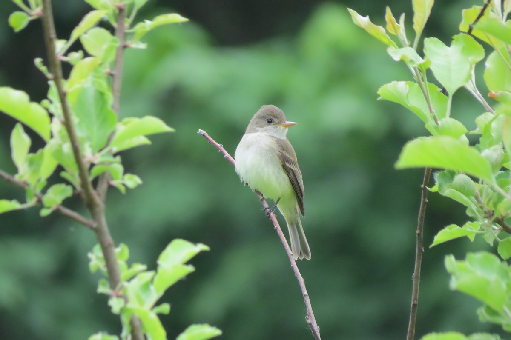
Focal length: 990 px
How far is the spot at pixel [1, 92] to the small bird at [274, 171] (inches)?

Just about 16.4 in.

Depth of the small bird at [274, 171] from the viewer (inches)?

Approximately 31.7 in.

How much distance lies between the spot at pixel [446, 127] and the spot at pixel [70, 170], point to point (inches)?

Straight line: 6.4 in.

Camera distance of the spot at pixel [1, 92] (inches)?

The spot at pixel [1, 92] sits about 16.0 in away.

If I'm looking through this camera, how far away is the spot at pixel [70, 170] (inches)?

The depth is 15.9 in.

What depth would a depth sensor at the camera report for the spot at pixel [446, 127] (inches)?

Depth: 17.0 in.

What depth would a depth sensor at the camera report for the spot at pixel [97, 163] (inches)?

16.2 in.

